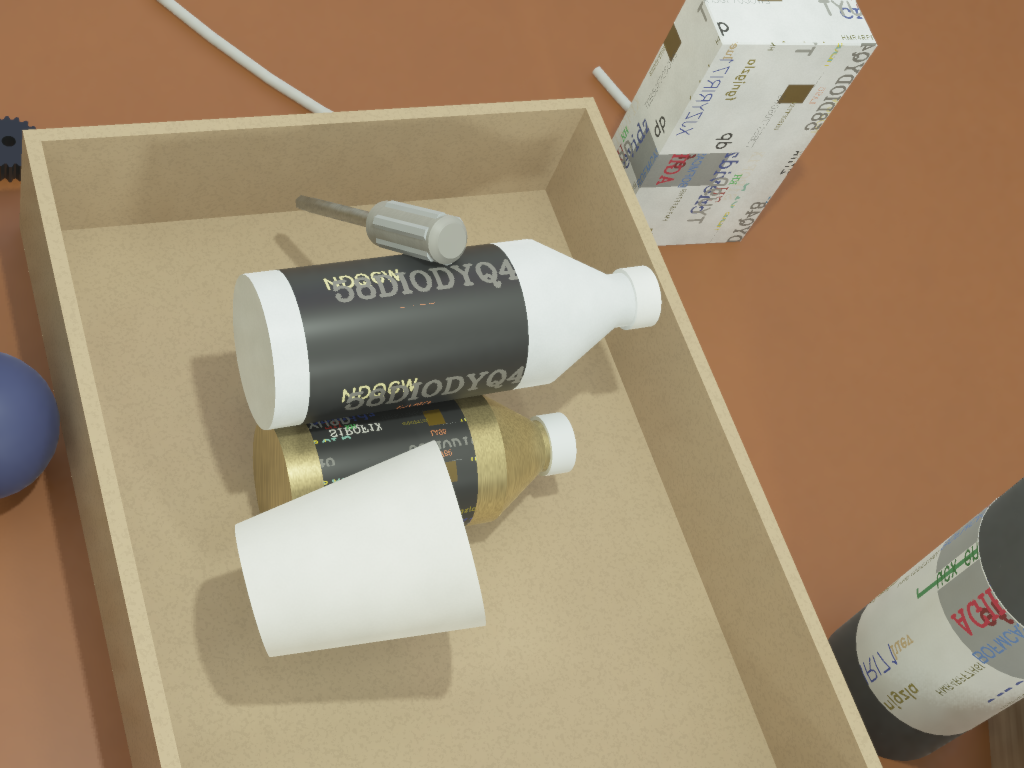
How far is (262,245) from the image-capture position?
791mm

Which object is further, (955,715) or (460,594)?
(955,715)

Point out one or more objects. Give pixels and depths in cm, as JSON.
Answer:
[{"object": "cup", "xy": [363, 560], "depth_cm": 60.2}, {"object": "bottle", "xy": [423, 328], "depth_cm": 65.2}]

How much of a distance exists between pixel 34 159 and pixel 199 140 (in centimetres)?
8.1

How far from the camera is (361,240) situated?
81.2 cm

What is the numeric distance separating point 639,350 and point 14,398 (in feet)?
1.049

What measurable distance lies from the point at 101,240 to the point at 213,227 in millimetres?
58

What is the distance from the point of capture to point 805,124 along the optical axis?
80.5 cm

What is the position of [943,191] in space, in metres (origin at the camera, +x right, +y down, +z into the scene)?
(0.281, -0.125, 0.974)

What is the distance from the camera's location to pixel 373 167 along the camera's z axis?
2.616ft

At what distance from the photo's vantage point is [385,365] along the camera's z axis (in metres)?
0.648

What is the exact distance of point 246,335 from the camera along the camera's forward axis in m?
0.665

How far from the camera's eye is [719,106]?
770mm

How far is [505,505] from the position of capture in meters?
0.708

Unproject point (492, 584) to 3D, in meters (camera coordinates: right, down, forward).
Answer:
(-0.009, 0.097, 0.727)

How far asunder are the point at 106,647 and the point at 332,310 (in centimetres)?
18.0

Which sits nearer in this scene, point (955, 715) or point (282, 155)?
point (955, 715)

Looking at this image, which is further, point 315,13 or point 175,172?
point 315,13
